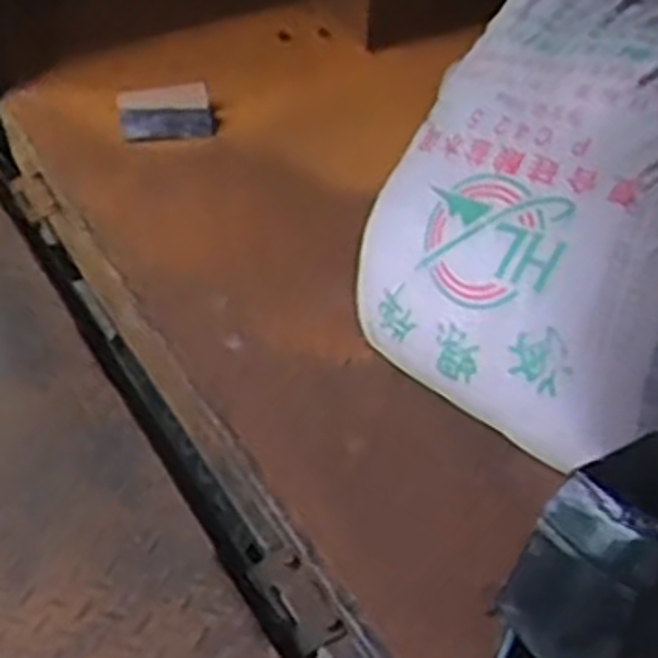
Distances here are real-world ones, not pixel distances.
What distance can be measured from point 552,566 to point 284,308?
102.0 centimetres

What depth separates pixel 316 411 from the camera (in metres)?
1.21

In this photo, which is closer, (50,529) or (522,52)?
(50,529)

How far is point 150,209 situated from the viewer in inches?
61.31

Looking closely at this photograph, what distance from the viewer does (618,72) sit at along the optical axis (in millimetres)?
1245

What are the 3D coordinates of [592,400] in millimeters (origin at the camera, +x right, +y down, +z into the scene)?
(272, 75, 1075)

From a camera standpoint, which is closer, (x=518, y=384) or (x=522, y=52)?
(x=518, y=384)

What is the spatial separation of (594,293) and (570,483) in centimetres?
64.5

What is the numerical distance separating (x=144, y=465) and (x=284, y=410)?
18.2cm

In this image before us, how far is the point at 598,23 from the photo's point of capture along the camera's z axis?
1.42 m

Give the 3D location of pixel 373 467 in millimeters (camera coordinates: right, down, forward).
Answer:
(50, 156, 1166)

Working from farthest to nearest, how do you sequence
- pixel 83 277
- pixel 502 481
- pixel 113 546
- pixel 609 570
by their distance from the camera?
1. pixel 83 277
2. pixel 502 481
3. pixel 113 546
4. pixel 609 570

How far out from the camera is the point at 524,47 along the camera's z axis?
137.1cm

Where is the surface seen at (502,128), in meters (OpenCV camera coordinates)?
(0.202, -0.233, 1.245)

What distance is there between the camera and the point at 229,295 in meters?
1.52

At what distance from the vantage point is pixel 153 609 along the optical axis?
96.1cm

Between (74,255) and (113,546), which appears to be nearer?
(113,546)

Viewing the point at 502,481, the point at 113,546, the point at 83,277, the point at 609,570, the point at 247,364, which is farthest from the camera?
the point at 83,277

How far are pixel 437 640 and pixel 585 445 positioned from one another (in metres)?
0.27

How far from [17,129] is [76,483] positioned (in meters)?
0.89

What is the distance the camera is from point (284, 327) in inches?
58.00

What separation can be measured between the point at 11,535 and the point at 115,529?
105mm

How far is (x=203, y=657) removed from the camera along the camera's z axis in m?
0.92
